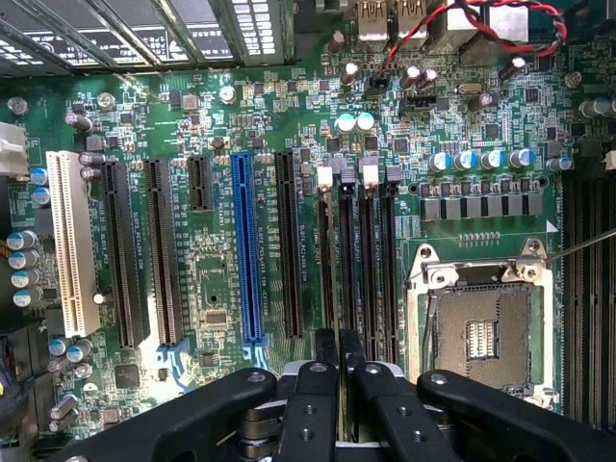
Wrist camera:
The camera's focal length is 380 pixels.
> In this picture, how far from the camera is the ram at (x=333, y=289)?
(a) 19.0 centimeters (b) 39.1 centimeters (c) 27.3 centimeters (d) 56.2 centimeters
a
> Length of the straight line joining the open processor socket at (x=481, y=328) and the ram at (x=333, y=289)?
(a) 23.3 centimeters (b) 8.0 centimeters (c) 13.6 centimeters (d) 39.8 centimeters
b
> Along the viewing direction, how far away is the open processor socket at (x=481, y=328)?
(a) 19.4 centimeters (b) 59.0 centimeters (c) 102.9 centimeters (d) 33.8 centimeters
a
